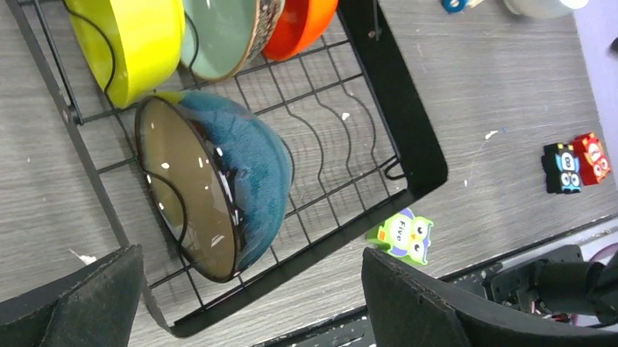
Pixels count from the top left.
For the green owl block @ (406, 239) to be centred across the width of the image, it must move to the left.
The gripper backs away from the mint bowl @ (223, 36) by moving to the right.
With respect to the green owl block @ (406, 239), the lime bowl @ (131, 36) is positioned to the left in the frame.
